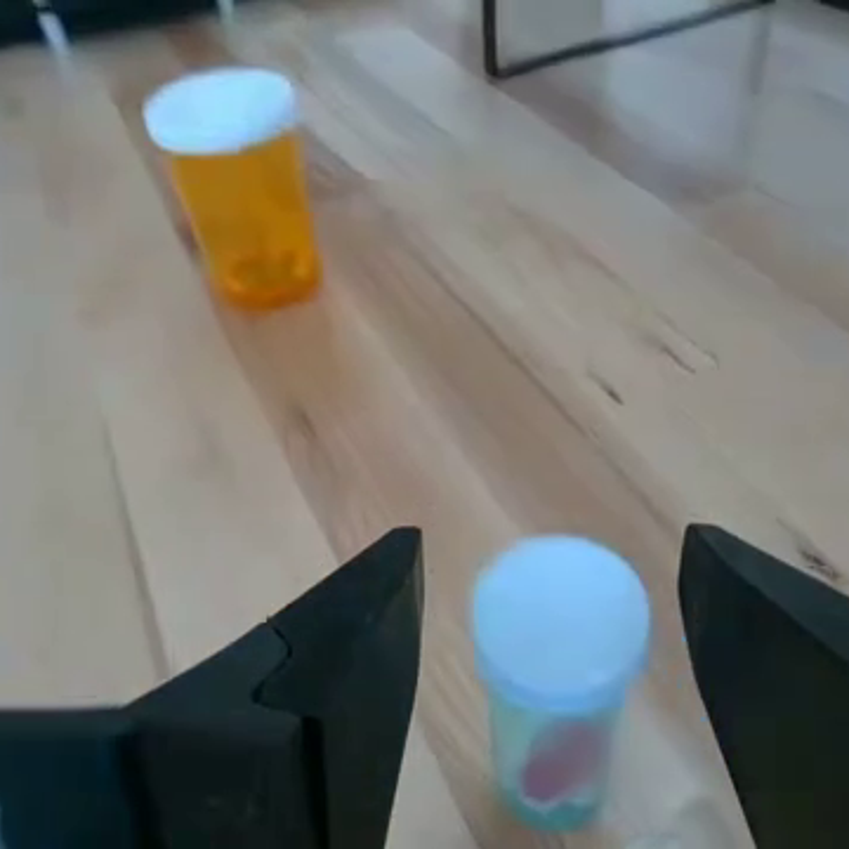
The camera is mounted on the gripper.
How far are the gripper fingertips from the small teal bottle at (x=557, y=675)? Roughly 0.6 in.
